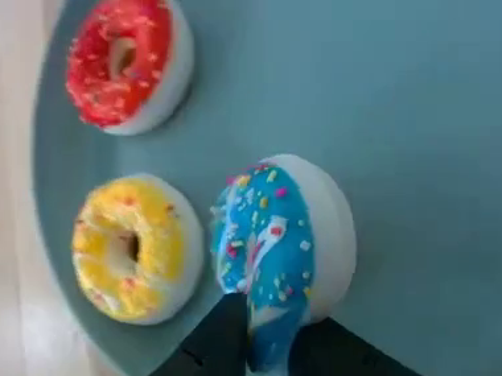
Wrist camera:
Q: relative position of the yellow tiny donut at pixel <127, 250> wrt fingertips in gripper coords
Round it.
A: 4 cm left, 0 cm up and 3 cm forward
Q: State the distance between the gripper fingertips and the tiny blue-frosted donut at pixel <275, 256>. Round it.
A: Roughly 3 cm
